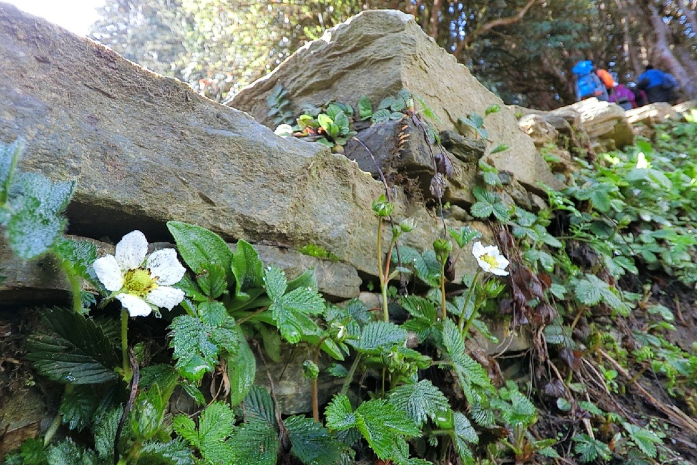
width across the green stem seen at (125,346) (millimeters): 2
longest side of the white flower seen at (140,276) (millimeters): 27
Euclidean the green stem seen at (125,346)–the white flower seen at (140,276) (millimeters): 21
